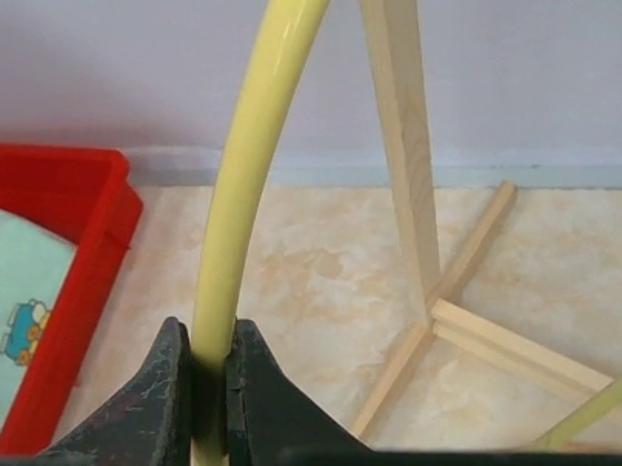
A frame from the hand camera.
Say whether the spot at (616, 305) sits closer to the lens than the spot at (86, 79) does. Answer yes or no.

Yes.

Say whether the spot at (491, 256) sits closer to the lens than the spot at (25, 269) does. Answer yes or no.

Yes.

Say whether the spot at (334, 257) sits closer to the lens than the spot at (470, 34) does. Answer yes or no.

No.

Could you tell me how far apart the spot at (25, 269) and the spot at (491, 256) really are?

448 millimeters.

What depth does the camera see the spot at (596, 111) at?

545 millimeters.

